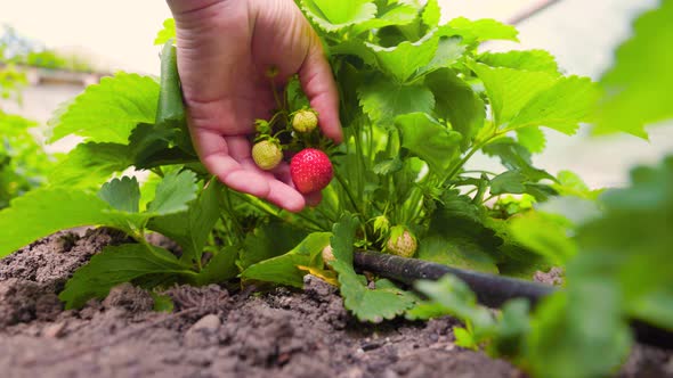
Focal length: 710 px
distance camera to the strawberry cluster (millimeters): 451
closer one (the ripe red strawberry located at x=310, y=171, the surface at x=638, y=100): surface at x=638, y=100
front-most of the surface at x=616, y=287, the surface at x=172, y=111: surface at x=616, y=287
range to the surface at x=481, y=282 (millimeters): 324
